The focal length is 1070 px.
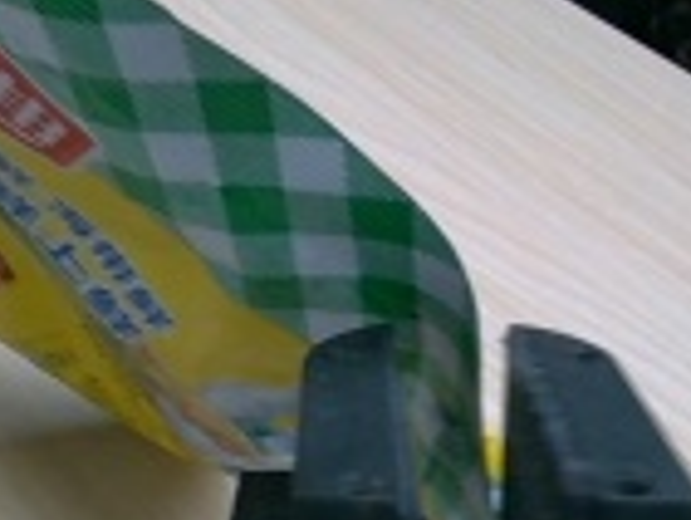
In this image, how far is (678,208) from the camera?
462 mm

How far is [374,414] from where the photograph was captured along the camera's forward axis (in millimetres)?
92

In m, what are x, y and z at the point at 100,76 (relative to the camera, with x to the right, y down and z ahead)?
(-0.025, -0.018, 0.109)

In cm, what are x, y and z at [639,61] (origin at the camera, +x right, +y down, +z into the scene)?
(16.0, -10.7, 58.6)

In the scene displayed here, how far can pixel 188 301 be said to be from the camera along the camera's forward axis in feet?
0.50

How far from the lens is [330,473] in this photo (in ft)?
0.26

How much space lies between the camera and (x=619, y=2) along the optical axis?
1.69 meters

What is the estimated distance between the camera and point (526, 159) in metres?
0.46

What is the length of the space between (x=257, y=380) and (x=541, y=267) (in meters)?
0.26

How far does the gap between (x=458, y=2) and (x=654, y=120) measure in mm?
130

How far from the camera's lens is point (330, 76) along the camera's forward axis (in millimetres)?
477

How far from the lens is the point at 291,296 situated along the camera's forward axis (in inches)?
5.11

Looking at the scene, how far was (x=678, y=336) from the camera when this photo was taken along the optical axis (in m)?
0.38

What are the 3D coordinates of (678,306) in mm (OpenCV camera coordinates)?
(125, 18, 396)

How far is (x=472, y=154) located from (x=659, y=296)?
10.1 centimetres

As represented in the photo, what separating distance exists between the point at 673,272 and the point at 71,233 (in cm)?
31.3

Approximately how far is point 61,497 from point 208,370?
0.384 ft
